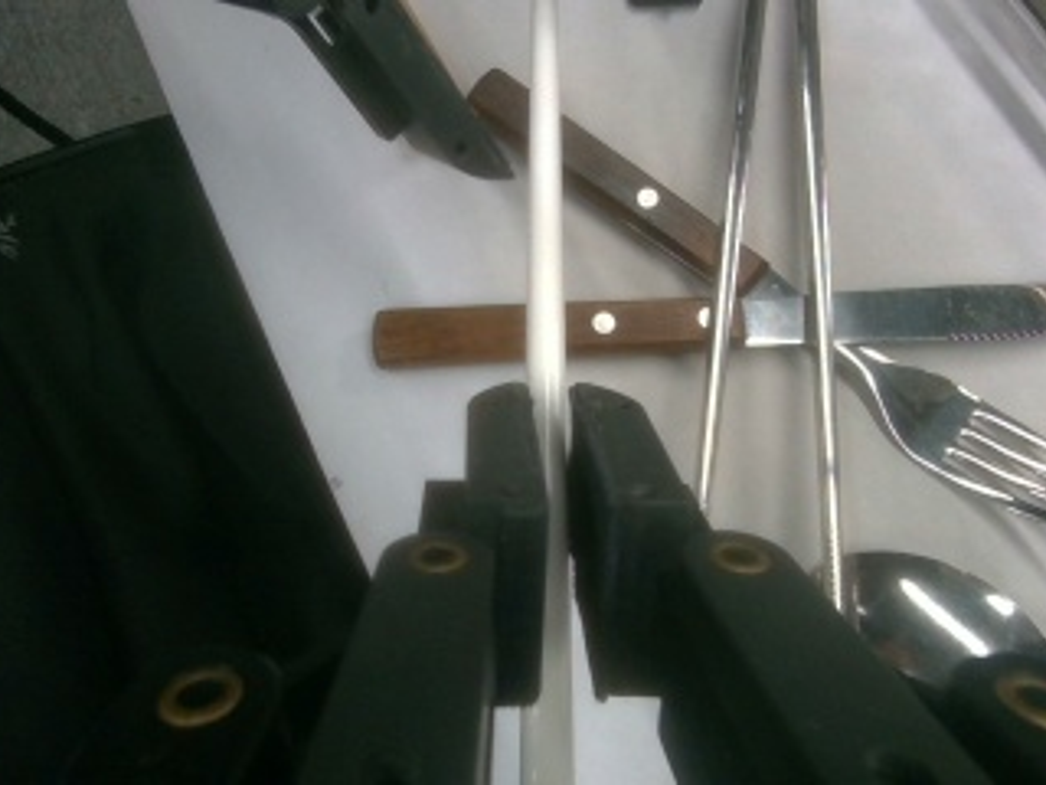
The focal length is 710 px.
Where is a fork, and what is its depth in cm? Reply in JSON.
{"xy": [965, 443], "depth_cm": 18.3}
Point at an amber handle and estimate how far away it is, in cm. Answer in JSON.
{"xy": [423, 335], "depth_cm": 19.0}
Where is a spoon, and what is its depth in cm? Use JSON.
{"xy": [936, 619], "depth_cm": 17.2}
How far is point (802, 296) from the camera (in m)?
0.19
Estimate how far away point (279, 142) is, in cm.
21.6
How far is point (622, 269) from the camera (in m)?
0.20
